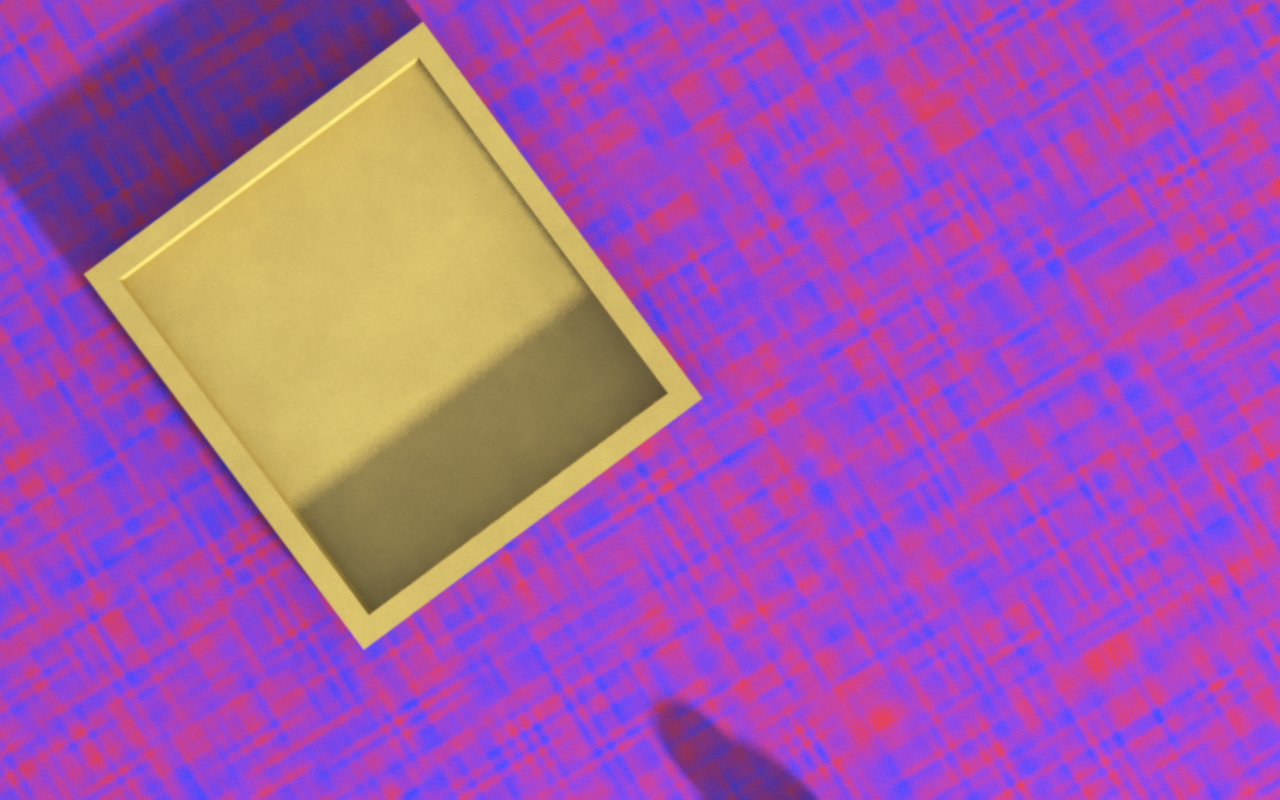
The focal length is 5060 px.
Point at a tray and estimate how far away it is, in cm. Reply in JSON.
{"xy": [393, 335], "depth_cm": 123.0}
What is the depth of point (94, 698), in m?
1.236
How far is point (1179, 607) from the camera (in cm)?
123.5
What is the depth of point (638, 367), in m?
1.231
